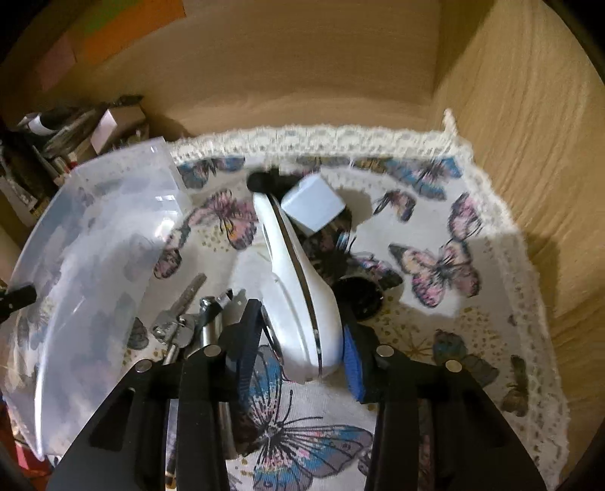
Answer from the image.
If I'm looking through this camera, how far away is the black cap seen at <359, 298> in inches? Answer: 5.4
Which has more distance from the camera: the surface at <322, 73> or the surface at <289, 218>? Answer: surface at <322, 73>
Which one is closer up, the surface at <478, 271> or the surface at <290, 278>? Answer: surface at <290, 278>
